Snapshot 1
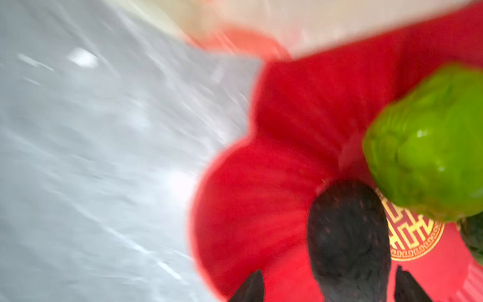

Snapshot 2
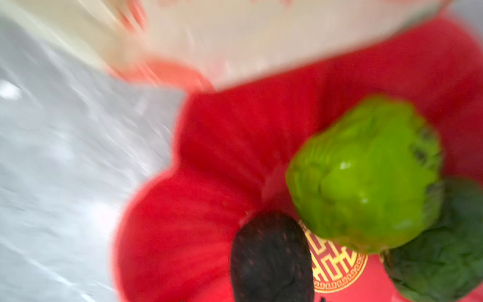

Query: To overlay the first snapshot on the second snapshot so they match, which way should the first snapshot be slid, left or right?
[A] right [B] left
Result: B
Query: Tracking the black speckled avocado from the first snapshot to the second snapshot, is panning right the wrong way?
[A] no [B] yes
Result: B
